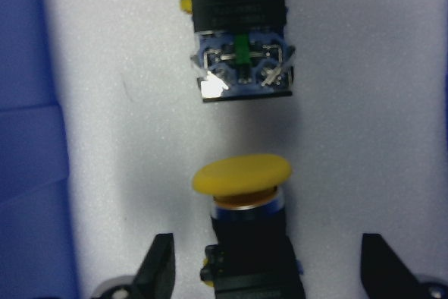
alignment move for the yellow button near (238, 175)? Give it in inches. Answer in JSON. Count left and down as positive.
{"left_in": 0.6, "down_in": -1.5}
